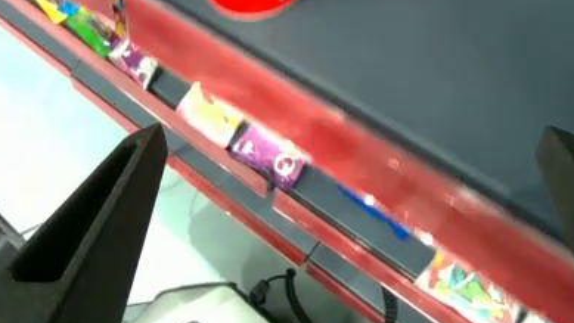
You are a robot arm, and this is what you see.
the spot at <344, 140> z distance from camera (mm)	255
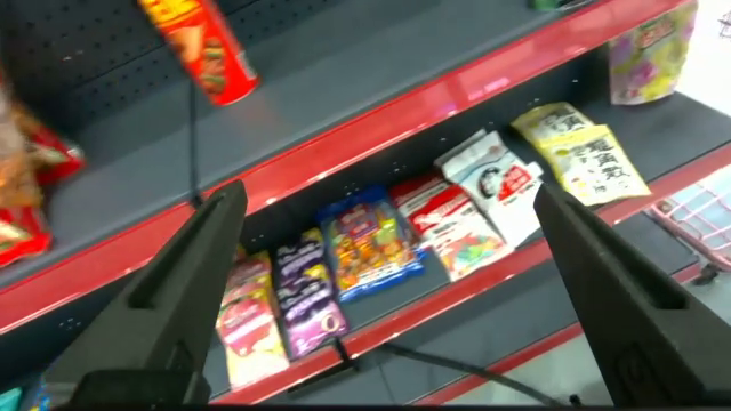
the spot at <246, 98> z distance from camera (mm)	481
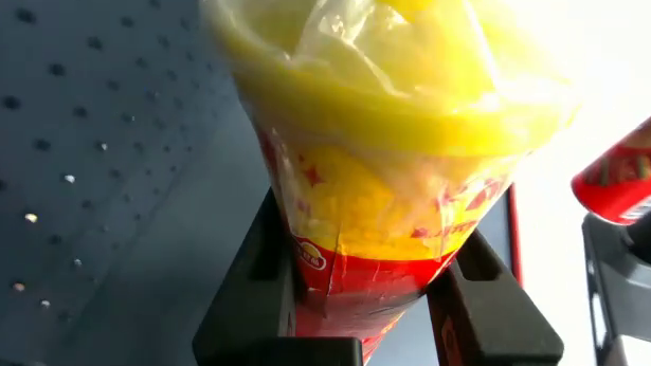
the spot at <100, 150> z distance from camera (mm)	229
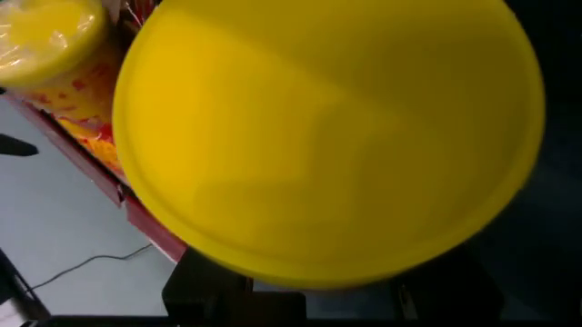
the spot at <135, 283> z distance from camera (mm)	1195
